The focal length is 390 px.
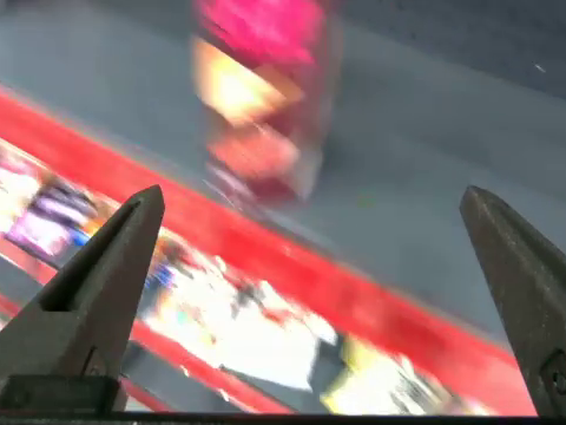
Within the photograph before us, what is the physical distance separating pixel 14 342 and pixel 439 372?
22.5 cm

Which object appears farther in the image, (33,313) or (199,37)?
(199,37)

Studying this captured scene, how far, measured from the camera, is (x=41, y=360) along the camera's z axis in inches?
2.60

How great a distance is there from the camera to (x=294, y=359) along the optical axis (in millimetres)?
600

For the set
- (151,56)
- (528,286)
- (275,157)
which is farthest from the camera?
(151,56)

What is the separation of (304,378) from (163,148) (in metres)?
0.459

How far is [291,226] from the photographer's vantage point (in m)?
0.245

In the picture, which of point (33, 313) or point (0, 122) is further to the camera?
point (0, 122)

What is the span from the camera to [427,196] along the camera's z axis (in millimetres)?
286

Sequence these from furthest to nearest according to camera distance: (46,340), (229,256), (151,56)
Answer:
(151,56) > (229,256) > (46,340)

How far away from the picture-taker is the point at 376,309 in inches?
8.97

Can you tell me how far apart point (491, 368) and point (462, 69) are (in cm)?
32.3

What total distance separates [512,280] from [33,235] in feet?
2.490

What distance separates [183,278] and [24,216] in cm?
32.0

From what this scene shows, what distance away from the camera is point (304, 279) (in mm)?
237

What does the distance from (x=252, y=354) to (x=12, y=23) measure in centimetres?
50.1

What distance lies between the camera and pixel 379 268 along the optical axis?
9.36 inches

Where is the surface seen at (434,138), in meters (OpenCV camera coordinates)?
(0.130, -0.063, 0.333)

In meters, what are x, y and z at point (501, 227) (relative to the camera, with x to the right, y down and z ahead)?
(0.059, 0.004, 0.104)

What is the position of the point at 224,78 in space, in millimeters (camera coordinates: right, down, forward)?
(-25, -57, 166)

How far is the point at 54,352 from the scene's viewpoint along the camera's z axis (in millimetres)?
68

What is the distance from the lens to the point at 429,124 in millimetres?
345

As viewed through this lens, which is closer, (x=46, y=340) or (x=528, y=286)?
(x=46, y=340)
